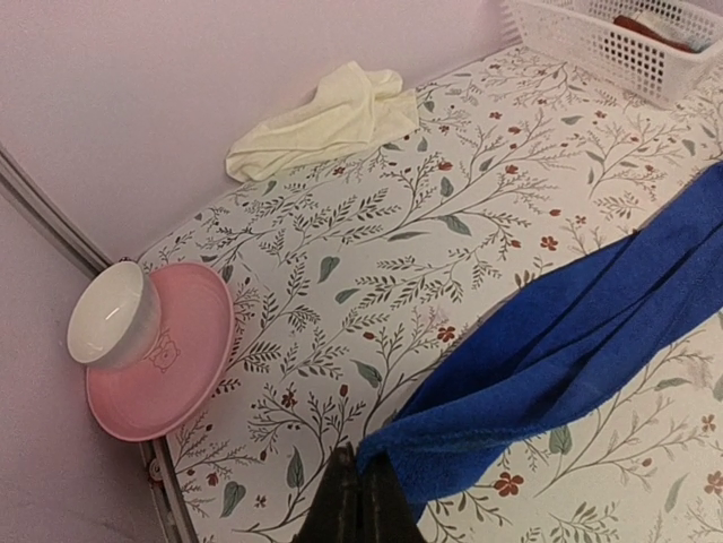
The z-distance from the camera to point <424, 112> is 48.5 cm.
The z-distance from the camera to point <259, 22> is 38.8 cm.
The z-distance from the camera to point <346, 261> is 36.9 cm.
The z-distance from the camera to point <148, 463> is 33.9 cm.
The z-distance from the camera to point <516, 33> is 54.3 cm.
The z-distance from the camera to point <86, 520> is 21.5 cm.
